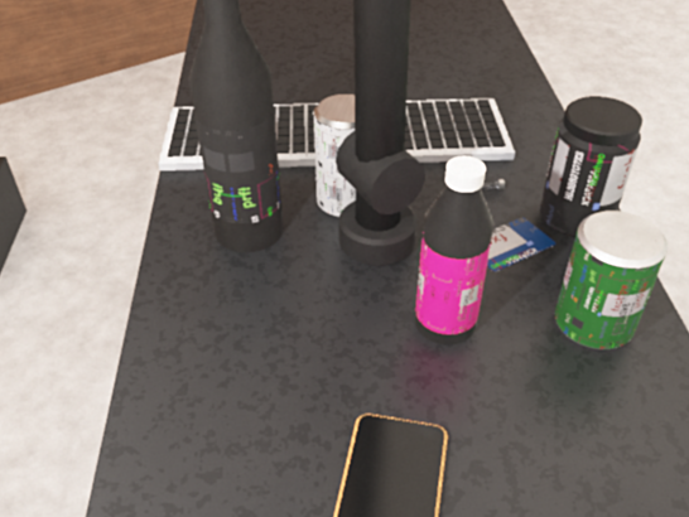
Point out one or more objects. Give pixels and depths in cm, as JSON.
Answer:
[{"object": "jar", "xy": [589, 160], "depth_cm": 71.1}, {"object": "can", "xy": [610, 279], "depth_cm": 60.2}, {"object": "bottle", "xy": [454, 255], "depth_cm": 59.3}, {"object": "card", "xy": [515, 243], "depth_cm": 77.2}]

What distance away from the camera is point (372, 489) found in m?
0.546

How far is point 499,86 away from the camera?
103.1 centimetres

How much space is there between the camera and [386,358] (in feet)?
2.146

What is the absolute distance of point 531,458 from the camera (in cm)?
57.6

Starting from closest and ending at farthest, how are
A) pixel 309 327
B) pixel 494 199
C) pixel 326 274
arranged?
1. pixel 309 327
2. pixel 326 274
3. pixel 494 199

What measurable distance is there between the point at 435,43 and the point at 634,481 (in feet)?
2.538

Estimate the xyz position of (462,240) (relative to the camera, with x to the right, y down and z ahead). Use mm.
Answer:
(96, -15, 583)

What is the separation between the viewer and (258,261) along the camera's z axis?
75.4cm

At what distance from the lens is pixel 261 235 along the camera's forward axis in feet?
2.476

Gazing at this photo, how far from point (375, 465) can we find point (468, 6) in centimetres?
91.9

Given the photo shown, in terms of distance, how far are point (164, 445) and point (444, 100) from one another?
60.5 centimetres

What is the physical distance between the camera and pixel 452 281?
61.3 cm

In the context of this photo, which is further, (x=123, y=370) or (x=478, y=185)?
(x=123, y=370)

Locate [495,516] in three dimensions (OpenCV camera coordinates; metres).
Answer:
(0.114, 0.195, 0.538)

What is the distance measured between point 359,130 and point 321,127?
8.3 centimetres

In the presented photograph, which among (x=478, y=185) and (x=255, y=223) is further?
(x=255, y=223)

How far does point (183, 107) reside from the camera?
37.91 inches
